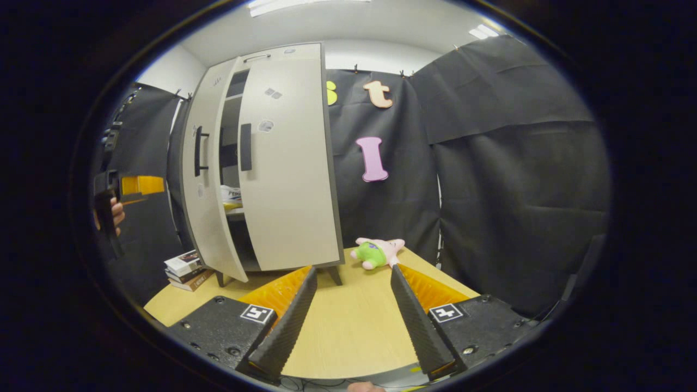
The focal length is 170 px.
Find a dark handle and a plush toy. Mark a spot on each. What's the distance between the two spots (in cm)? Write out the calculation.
Dark handle: pixel (245, 129), depth ≈ 35.2 cm
Plush toy: pixel (376, 251), depth ≈ 70.4 cm
Difference across the image ≈ 58.7 cm
Depth difference = 70.4 - 35.2 = 35.2 cm
Distance = √(difference across the image² + depth difference²) = √(58.7² + 35.2²) = 68.4 cm
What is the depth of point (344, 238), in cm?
104.5
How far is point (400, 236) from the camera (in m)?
1.12
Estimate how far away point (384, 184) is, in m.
1.06
